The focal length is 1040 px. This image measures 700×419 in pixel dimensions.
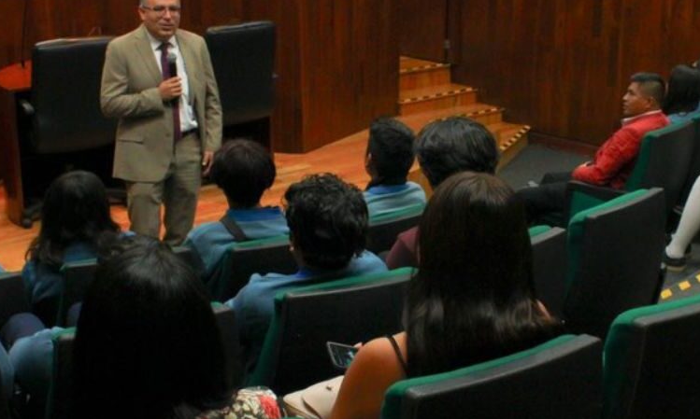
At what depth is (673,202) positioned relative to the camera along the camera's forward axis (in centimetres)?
433

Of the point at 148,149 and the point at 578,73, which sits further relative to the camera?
the point at 578,73

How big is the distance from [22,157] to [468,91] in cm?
349

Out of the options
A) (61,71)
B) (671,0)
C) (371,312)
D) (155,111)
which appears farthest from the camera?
(671,0)

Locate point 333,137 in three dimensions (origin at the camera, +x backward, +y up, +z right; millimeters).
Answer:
(-6681, 460, -106)

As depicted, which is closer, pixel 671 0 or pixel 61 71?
pixel 61 71

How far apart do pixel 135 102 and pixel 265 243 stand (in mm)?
1290

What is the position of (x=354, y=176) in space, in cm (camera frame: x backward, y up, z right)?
(-593, 19, 3)

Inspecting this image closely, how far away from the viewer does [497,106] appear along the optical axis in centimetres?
759

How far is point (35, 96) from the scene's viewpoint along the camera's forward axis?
497 cm

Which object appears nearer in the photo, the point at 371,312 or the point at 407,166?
the point at 371,312

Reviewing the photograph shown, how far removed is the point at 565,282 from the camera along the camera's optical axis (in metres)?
2.71

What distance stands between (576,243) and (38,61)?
3.15 metres

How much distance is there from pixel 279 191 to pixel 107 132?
0.96 metres

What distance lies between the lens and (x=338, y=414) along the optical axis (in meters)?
1.73

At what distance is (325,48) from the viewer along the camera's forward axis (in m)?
6.46

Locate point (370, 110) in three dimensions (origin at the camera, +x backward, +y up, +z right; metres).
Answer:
(-6.97, 0.66, 0.14)

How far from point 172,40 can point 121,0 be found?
7.22 feet

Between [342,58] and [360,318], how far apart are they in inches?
178

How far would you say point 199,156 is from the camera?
417 cm

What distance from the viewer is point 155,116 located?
13.1 feet

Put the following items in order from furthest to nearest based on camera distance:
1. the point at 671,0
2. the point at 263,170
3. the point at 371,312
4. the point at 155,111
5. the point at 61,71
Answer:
the point at 671,0, the point at 61,71, the point at 155,111, the point at 263,170, the point at 371,312

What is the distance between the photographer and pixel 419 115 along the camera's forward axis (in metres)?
7.31
